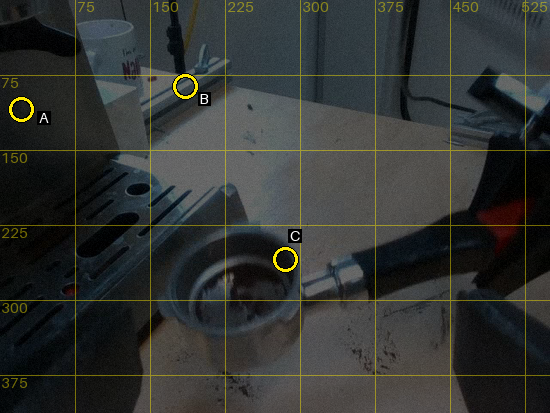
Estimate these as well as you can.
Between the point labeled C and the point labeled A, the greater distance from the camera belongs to the point labeled A.
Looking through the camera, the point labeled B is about 67.2 cm away.
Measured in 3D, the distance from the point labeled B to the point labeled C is 45.5 cm.
